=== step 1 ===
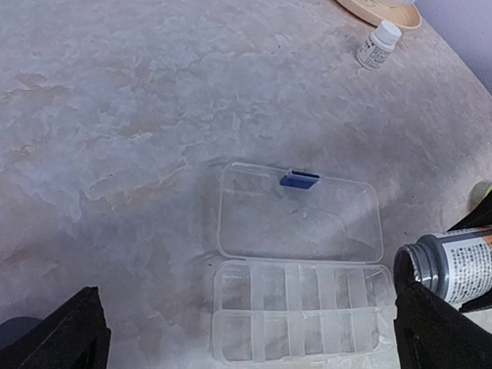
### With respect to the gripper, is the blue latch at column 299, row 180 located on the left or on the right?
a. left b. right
b. right

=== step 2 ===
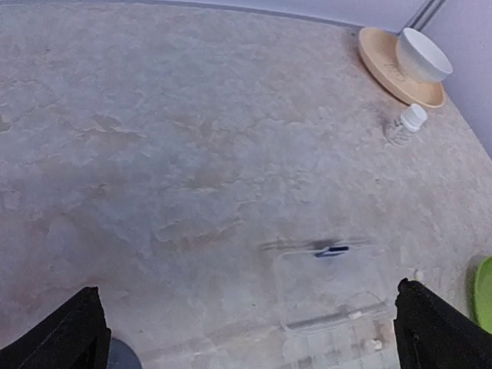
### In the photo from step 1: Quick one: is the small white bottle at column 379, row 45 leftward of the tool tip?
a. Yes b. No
b. No

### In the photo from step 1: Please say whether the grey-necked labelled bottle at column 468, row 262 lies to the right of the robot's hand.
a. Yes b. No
a. Yes

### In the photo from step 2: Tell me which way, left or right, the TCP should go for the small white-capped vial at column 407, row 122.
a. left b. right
b. right

